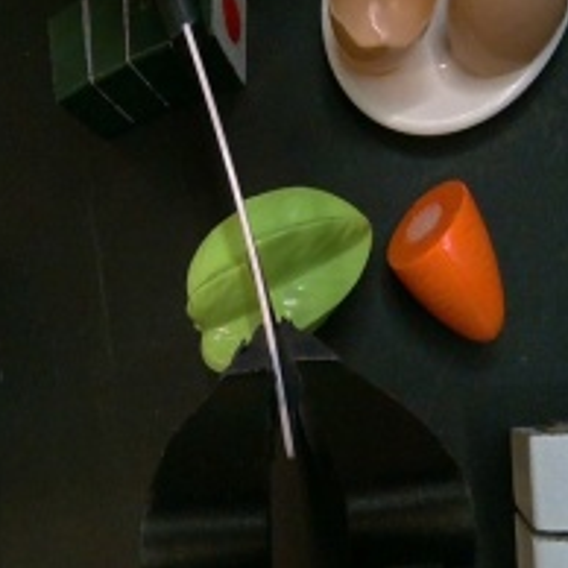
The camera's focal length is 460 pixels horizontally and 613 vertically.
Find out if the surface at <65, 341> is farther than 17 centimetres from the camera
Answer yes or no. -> yes
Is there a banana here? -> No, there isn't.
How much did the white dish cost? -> I can't tell the dish's price from the photo.
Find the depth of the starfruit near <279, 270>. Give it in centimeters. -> It's roughly 17.6 centimetres from the lens.
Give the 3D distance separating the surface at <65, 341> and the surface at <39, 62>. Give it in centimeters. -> Best guess: 13.6 centimetres.
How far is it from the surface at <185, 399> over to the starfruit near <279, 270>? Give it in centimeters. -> The distance is about 8.0 centimetres.
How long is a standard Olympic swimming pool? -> An Olympic swimming pool is 50 metres long.
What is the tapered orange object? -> It looks like a toy carrot piece with a flat cut end.
